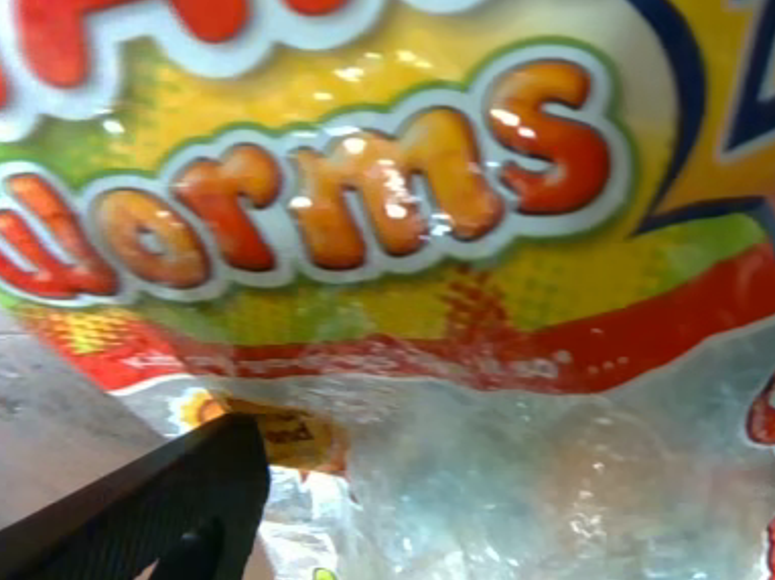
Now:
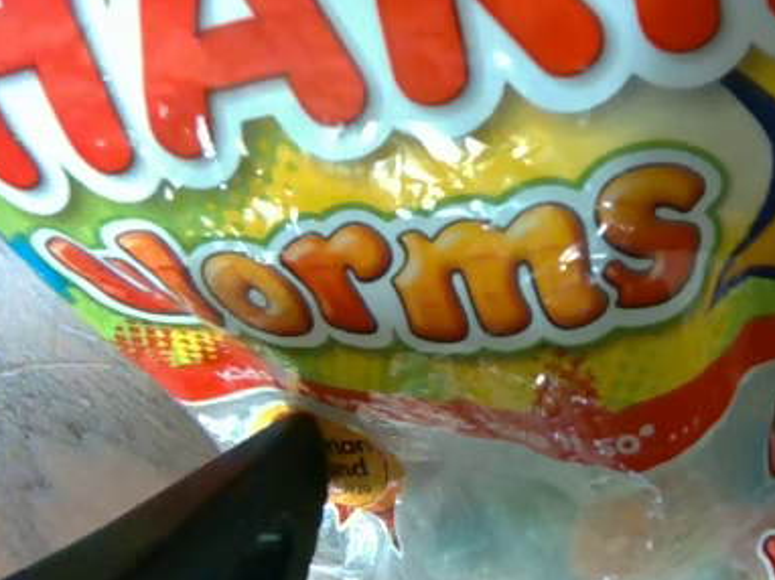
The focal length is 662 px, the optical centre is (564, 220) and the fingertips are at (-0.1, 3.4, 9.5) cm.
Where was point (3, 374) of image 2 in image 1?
out of view
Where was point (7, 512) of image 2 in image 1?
out of view
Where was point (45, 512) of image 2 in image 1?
out of view
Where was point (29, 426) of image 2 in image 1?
out of view
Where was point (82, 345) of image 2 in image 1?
out of view
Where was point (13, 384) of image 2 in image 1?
out of view
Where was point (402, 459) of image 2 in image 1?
[341, 419]
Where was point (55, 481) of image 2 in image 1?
out of view
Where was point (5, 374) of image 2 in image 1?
out of view
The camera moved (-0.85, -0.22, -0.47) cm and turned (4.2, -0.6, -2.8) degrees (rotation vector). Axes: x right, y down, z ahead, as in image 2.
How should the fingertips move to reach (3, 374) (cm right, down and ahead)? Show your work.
Match in image 1: out of view, so can't triangulate
Depth by eye ≈ 9.6 cm
Right of the camera = (x - centre x) × depth / focal length = (3 - 564) × 9.6 / 662 = -8.1 cm
Down from the camera = (y - centre y) × depth / focal length = (374 - 220) × 9.6 / 662 = 2.2 cm
Offset = (right, down, depth) - fingertips = (-8.1, 2.2, 9.6) - (-0.1, 3.4, 9.5) = (-8.0, -1.2, 0.1) cm
Would closing now pinch that exact spot? no
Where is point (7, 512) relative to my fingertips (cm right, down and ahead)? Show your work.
Match in image 1: out of view, so can't triangulate
Depth by eye ≈ 11.0 cm
Right of the camera ≈ -9.4 cm
Down from the camera ≈ 4.9 cm
Offset = (right, down, depth) - fingertips = (-9.4, 4.9, 11.0) - (-0.1, 3.4, 9.5) = (-9.3, 1.5, 1.5) cm
Would closing now pinch that exact spot? no
